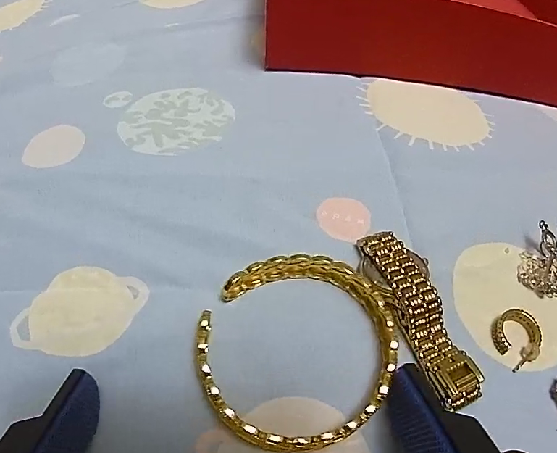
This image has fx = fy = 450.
In the real scene, point <398, 246> and point <513, 297> are separated by 5 centimeters, point to point.
The estimated depth of point <398, 246> from the camera is 14 centimeters.
From the viewpoint of this photo, point <463, 7> is 18 centimeters away.
Point <174, 181> has a depth from the camera of 16 centimeters.
